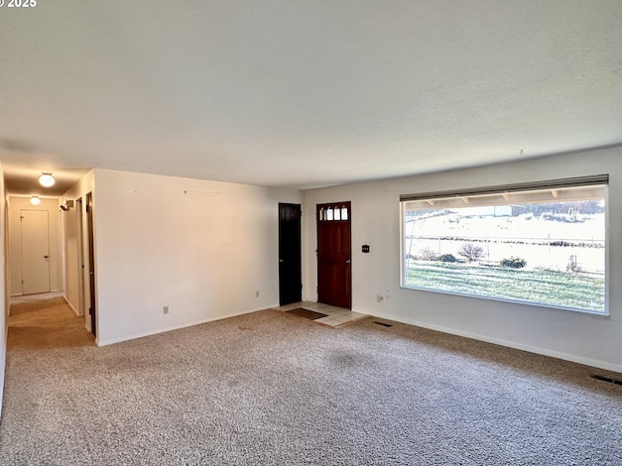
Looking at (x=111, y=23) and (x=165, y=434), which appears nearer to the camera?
(x=111, y=23)

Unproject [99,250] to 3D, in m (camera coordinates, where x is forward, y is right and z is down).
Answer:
(4.35, -2.87, 0.24)

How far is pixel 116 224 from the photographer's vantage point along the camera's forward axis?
4486 mm

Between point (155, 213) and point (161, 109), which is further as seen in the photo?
point (155, 213)

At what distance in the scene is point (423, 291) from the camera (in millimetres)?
5138

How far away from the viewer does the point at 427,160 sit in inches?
158

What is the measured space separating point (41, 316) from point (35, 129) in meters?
4.80

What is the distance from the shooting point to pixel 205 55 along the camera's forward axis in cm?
155

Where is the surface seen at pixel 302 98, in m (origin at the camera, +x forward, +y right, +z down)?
(2.09, -0.06, -0.87)

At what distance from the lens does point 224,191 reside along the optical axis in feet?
18.7

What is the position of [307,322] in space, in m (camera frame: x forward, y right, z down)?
(5.40, -0.07, 1.51)

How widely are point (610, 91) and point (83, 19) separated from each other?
290 centimetres

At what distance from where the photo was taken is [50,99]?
6.66 ft

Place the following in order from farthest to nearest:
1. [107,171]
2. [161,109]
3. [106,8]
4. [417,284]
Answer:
[417,284] > [107,171] > [161,109] > [106,8]

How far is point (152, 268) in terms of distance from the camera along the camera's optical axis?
190 inches

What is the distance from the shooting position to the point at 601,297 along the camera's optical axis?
11.9ft

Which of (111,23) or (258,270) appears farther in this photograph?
(258,270)

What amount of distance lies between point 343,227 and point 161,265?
3333 millimetres

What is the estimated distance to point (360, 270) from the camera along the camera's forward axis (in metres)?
6.06

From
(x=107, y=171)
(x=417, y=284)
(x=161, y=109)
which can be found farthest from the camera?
(x=417, y=284)

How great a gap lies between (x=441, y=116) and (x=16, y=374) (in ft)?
16.1

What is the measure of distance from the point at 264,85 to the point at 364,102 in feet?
2.27

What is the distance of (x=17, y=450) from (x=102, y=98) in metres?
2.50
